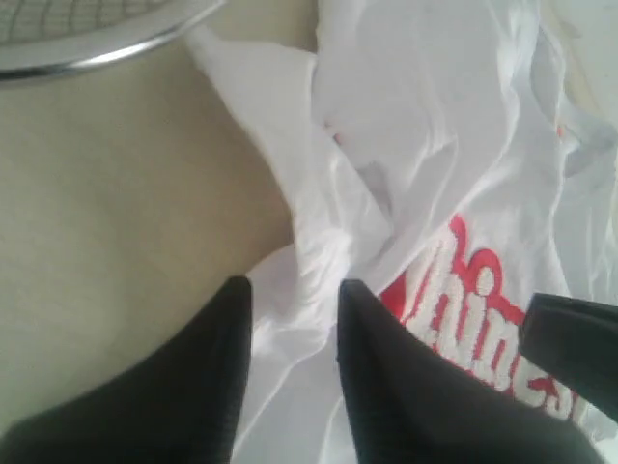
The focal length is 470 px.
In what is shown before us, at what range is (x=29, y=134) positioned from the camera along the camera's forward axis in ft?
0.437

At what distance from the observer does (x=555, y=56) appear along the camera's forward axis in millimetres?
322

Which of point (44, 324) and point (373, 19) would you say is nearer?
point (44, 324)

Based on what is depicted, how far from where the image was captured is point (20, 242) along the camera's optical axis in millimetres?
132

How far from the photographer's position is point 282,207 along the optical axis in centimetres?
19.1

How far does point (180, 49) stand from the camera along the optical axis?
163 millimetres

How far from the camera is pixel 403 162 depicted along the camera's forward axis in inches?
7.47

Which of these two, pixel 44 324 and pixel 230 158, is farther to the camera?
pixel 230 158

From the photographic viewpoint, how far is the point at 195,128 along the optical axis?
16.6 centimetres

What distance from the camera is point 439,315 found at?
0.851 ft

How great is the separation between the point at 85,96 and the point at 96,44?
0.025 meters

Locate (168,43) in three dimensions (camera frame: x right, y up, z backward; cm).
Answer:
(-4.6, 5.6, -16.0)

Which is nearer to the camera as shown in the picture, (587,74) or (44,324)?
(44,324)

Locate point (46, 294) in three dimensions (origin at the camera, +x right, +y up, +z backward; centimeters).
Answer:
(-7.4, -2.4, -13.6)

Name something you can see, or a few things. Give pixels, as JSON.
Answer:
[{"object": "bunched sleeve", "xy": [299, 242]}]

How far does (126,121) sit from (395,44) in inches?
4.43

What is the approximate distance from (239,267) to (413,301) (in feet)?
0.348

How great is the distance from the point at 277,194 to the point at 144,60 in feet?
0.225
